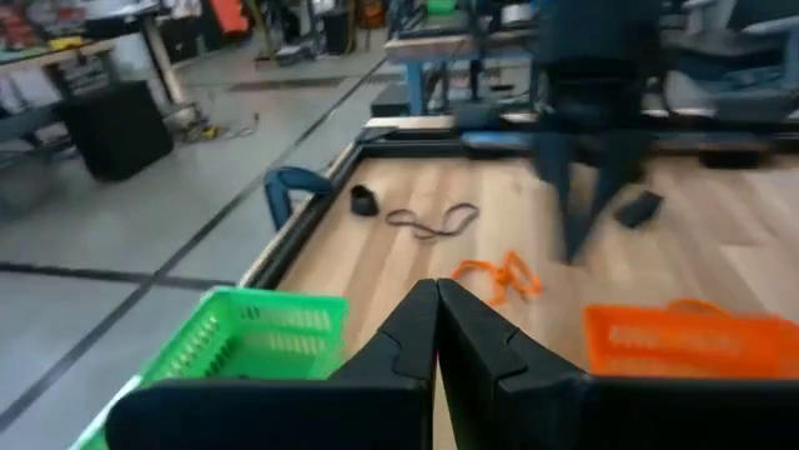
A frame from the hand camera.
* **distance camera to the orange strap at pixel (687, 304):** 31.9 cm
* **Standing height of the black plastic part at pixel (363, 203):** 1.7 cm
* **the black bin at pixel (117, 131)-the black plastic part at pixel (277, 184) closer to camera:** the black plastic part
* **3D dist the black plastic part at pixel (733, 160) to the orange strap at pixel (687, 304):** 12.9 cm
